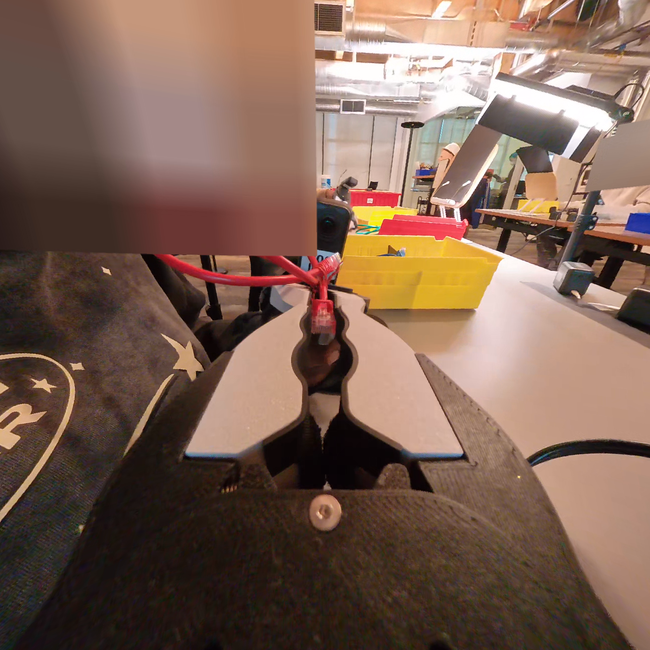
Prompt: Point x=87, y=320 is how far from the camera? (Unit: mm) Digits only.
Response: 188

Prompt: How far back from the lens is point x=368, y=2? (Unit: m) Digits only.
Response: 3.579

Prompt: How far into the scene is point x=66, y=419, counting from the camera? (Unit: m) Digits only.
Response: 0.146

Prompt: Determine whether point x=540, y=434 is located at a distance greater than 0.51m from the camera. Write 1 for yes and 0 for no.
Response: 0

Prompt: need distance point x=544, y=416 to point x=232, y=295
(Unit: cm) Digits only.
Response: 192.7

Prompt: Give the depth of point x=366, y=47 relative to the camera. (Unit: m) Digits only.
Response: 3.685

